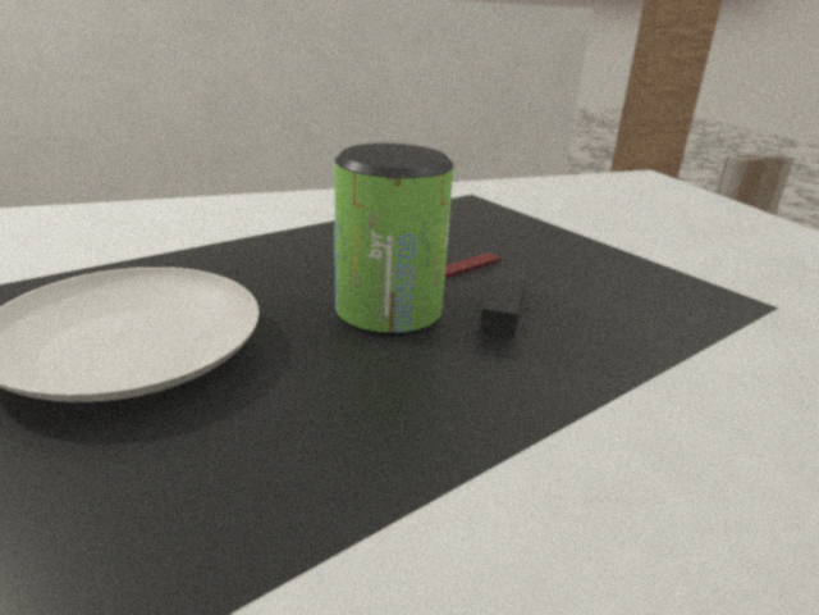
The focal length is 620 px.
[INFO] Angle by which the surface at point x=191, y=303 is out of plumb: 64 deg
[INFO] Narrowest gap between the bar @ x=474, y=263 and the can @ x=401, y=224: 1.6 inches
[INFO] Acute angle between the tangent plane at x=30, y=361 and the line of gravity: 68 deg
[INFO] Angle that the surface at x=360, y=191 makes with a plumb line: 0 deg
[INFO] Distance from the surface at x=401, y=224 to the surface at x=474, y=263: 6.2 inches
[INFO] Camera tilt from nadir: 63 deg
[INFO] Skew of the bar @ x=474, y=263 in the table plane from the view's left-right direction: 40 deg
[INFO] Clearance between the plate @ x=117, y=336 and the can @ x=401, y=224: 2.1 inches
